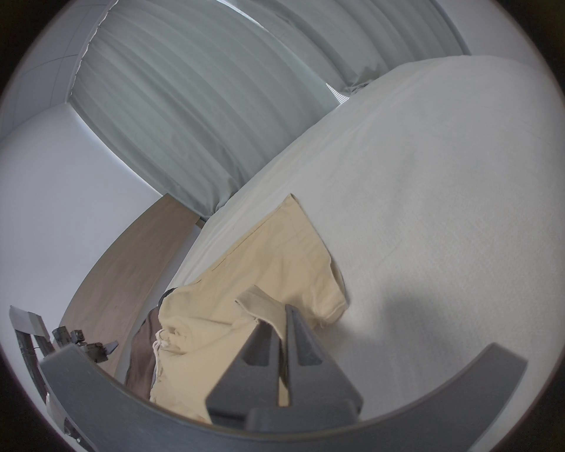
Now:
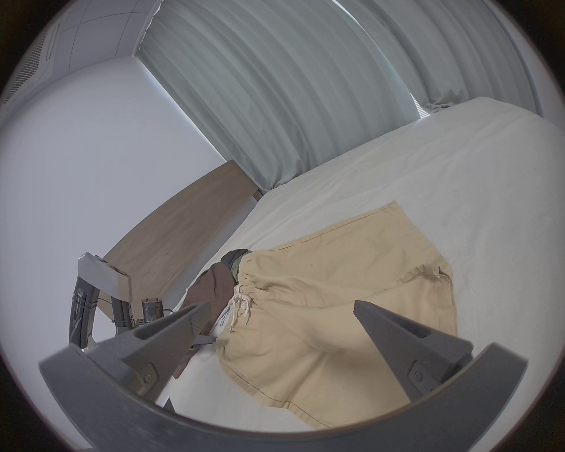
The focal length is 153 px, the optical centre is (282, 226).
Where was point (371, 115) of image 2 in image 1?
[289, 114]
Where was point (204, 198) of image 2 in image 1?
[143, 240]
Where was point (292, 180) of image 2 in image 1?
[228, 200]
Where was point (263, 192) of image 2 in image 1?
[205, 218]
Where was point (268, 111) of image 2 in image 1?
[189, 137]
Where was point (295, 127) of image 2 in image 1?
[219, 146]
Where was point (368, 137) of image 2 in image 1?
[292, 138]
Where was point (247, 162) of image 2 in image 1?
[183, 192]
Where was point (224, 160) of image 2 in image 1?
[160, 195]
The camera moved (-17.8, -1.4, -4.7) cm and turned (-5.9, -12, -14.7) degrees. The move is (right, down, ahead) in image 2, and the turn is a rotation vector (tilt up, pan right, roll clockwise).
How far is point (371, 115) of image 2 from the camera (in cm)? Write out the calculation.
In image 1: (289, 114)
Lens distortion: too large to triangulate
Estimated depth ≈ 76.0 cm
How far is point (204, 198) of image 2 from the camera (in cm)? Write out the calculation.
In image 1: (143, 240)
Lens distortion: too large to triangulate
Estimated depth ≈ 105.9 cm
